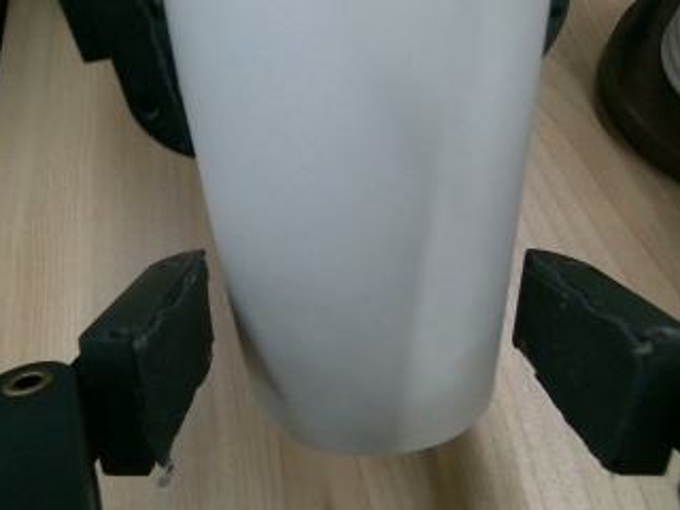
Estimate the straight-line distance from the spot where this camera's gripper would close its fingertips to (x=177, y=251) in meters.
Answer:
0.092

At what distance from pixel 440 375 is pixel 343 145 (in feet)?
0.136

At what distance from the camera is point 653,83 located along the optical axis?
0.169m

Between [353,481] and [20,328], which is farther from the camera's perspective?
[20,328]

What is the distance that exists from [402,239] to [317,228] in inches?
0.46

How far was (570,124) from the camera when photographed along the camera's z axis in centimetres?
17.9

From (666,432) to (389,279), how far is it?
0.045m

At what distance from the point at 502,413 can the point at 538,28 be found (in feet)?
0.368

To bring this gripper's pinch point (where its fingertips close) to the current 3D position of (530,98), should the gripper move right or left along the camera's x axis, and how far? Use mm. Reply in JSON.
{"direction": "right", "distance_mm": 21}

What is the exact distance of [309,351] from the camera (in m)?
0.074

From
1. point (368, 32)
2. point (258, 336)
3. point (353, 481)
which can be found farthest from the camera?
point (353, 481)

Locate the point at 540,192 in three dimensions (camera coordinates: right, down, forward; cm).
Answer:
(7.2, -2.3, 16.8)

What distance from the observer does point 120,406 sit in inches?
2.47

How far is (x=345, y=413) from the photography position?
0.256 ft

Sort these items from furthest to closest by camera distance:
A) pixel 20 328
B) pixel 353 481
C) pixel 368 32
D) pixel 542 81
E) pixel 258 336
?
pixel 542 81 → pixel 20 328 → pixel 353 481 → pixel 258 336 → pixel 368 32

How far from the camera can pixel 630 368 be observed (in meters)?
0.065

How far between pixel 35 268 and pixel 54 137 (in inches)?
2.63

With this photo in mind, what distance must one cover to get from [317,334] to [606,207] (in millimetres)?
136

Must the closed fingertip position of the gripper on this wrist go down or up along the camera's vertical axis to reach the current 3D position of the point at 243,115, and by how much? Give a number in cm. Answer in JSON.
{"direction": "up", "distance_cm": 2.4}

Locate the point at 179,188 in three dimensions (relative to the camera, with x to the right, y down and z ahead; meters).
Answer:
(-0.066, -0.027, 0.187)

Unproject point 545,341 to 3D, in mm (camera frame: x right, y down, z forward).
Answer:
(38, 16, 86)

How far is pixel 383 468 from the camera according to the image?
13.6 cm

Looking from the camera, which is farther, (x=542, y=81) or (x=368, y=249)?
(x=542, y=81)

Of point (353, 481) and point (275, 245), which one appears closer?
point (275, 245)

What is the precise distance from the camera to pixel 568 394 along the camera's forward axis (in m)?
0.080

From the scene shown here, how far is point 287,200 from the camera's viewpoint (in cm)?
6.2

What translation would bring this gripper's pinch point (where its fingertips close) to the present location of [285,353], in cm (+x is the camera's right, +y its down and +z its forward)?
(-1.4, 1.0, -3.7)
